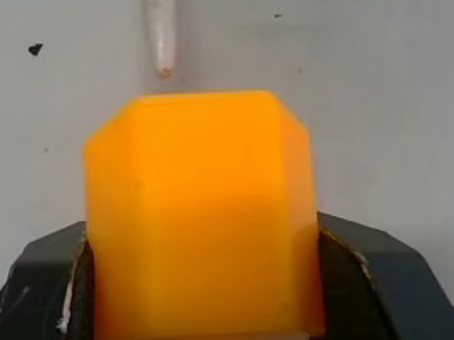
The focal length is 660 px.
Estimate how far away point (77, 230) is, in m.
0.09
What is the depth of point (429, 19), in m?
0.12
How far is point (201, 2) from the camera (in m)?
0.11
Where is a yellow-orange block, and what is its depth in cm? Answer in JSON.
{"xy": [203, 215], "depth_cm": 8.0}
